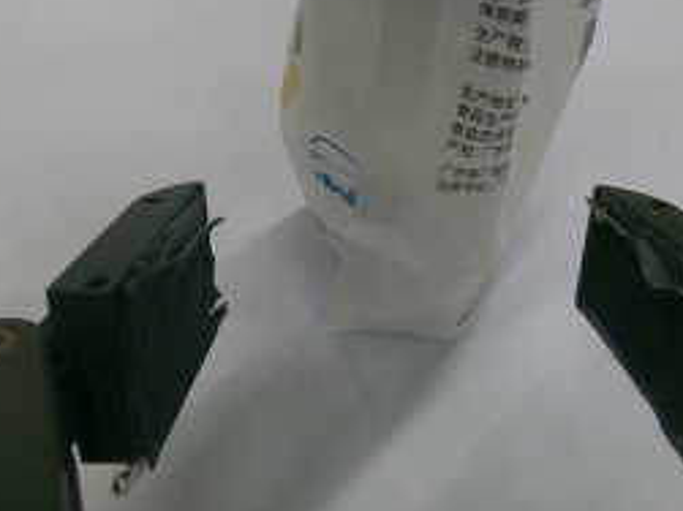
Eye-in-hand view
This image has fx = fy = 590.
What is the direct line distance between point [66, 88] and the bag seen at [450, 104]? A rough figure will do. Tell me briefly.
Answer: Approximately 130 millimeters.
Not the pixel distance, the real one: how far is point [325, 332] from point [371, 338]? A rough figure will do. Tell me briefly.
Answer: 11 millimeters or so.
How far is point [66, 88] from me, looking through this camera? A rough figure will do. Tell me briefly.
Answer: Estimated at 170 millimeters.
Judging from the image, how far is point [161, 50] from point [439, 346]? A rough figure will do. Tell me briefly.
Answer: I'd say 126 millimeters.
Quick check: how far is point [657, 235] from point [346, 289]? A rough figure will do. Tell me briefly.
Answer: Somewhere around 62 millimeters.
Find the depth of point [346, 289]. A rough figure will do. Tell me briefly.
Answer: Close to 126 millimeters.
